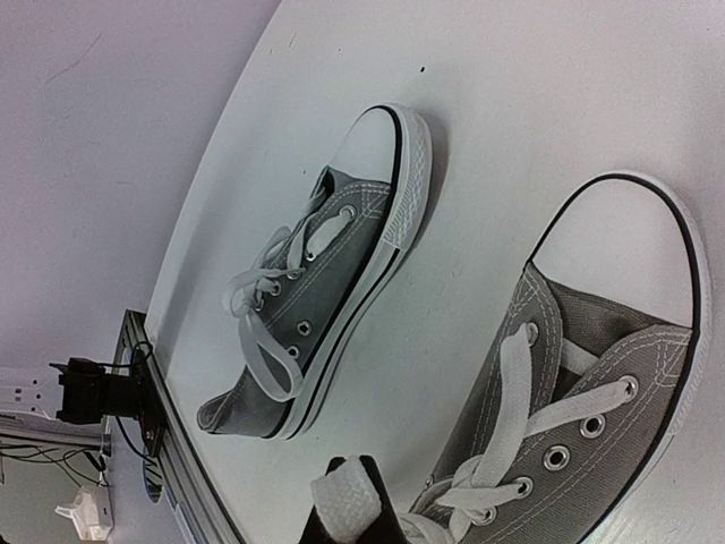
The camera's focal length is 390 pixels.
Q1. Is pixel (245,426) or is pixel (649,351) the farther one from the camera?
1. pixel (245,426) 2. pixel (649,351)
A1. 1.

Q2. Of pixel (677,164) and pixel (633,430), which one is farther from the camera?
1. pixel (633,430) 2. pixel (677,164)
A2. 2.

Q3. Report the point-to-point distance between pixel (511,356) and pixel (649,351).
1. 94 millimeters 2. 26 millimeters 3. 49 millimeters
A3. 3.

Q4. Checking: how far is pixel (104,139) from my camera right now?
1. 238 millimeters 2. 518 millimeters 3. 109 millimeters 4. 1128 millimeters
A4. 2.

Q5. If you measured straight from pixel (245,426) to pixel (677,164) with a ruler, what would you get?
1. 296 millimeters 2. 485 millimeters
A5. 1.

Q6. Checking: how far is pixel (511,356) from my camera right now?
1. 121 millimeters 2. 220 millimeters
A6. 1.

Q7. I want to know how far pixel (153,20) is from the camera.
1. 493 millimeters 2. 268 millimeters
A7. 1.

